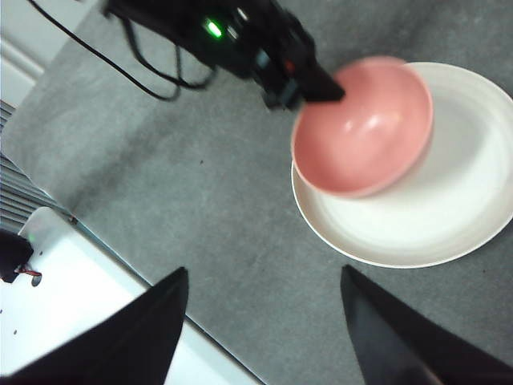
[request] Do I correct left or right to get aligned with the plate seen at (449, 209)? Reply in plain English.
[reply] In this image, the plate seen at (449, 209) sits on the gripper's right.
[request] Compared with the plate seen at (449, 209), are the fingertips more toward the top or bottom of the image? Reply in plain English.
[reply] The fingertips are closer to the bottom edge than the plate seen at (449, 209).
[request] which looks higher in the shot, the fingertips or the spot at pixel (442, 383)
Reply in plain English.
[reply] In the shot, the fingertips appear higher than the spot at pixel (442, 383).
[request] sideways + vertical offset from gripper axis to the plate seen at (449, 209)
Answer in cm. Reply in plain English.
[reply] The sideways and vertical offset from the gripper's axis to the plate seen at (449, 209) is 16 cm to the right and 6 cm down.
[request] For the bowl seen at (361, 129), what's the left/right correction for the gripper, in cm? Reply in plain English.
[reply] The left/right displacement of the bowl seen at (361, 129) relative to the tool tip is 9 cm to the right.
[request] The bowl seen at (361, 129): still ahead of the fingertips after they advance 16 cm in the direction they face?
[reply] Yes.
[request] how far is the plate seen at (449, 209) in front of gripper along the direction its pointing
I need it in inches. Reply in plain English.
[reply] The plate seen at (449, 209) lies ahead of the gripper tips, along the gripper axis, by 7 in.
